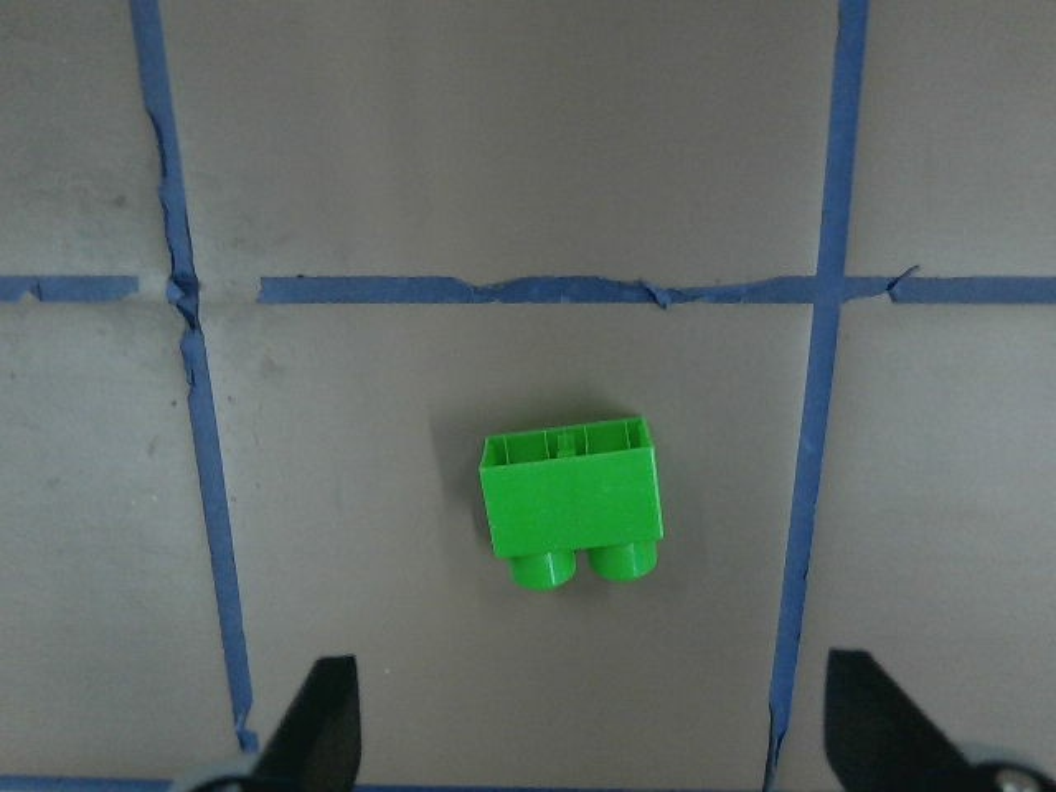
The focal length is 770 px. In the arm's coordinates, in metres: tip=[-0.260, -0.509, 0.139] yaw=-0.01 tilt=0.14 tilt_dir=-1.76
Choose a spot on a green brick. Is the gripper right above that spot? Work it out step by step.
Green brick: pixel (570, 510)
Going straight down, the gripper lands at: (573, 478)
Error right in the image ≈ -0.002 m
Error up in the image ≈ -0.012 m
Image right, in the arm's axes = (cos(yaw), sin(yaw)) = (cos(-0.01), sin(-0.01)) = (1.000, -0.010)
Image up, in the arm's axes = (-sin(yaw), cos(yaw)) = (0.010, 1.000)
Move = error right × image right + error up × image up = -0.002 × (1.000, -0.010) + (-0.012) × (0.010, 1.000) = (-0.002, -0.012) m
Target = tip + move = (-0.260, -0.509) + (-0.002, -0.012) = (-0.262, -0.521) m
Length of the move = √((-0.002)² + (-0.012)²) = 0.012 m
Lined up (within 0.02 m)? 0.012 < 0.02, so yes
